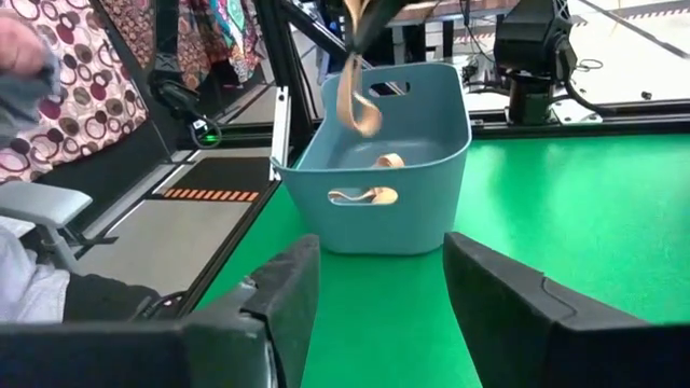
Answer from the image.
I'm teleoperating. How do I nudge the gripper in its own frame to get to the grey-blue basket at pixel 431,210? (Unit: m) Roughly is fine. right by 0.07 metres, down by 0.07 metres and forward by 0.19 metres
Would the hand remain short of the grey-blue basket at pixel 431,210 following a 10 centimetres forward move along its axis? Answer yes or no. yes
